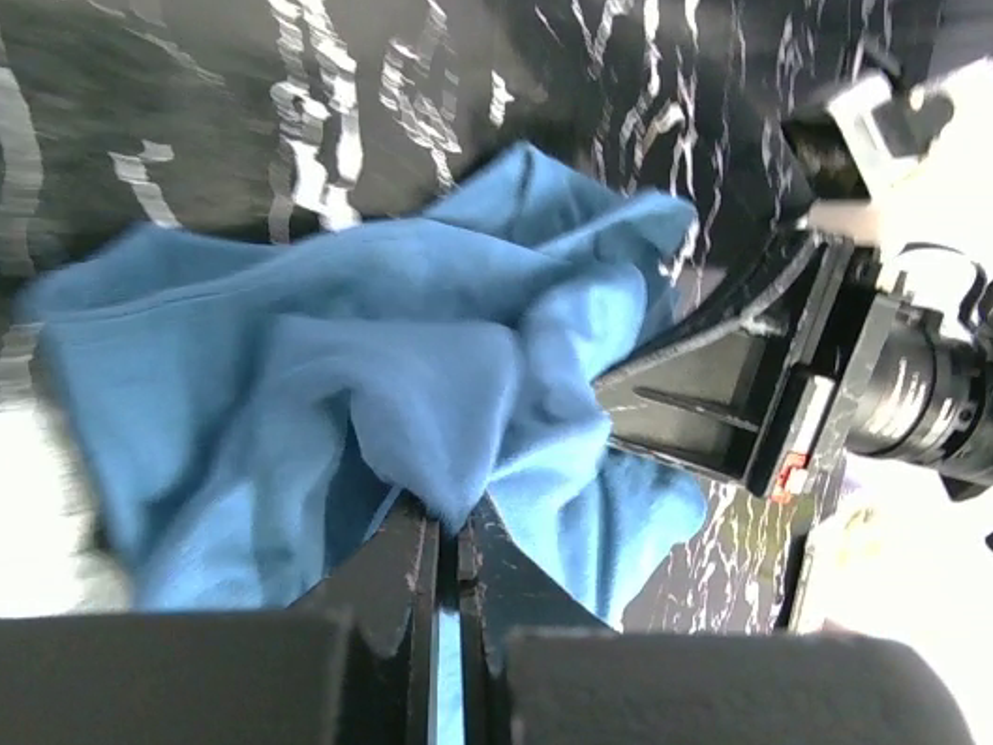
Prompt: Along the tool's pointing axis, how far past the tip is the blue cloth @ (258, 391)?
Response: Estimated 41 mm.

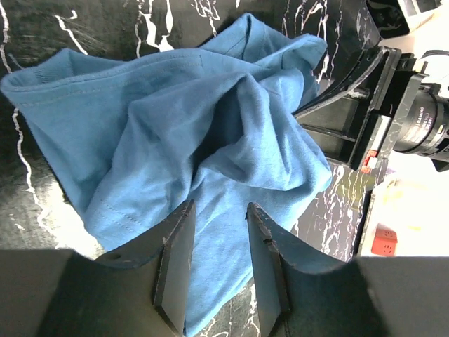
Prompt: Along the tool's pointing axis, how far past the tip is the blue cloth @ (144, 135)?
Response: Estimated 39 mm.

